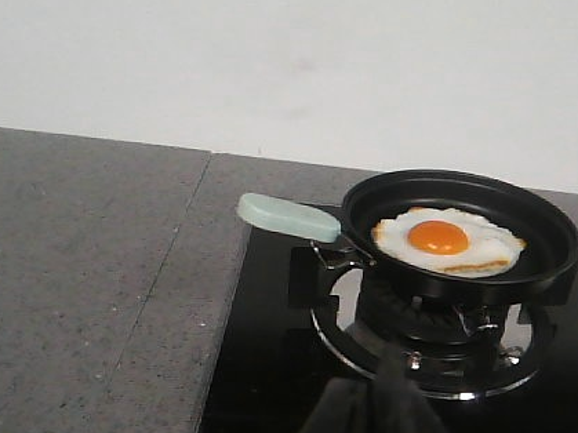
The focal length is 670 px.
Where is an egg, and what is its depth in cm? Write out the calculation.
Location: (450, 242)
Edges: (373, 228), (518, 252)
Apparent size = sqrt((518 - 373)^2 + (252 - 228)^2) = 147 px
Actual size: about 10.2 cm
Distance = focal length * actual size / apparent size = 670 * 10.2 / 147 = 46.5 cm
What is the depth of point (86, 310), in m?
0.471
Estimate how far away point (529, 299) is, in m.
0.427
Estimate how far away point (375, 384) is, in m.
0.125
